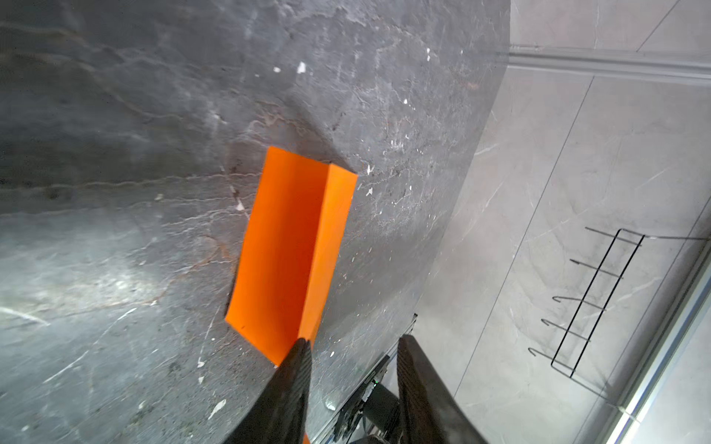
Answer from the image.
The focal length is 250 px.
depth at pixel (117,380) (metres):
0.11
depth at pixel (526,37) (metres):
0.57
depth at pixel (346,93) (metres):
0.17
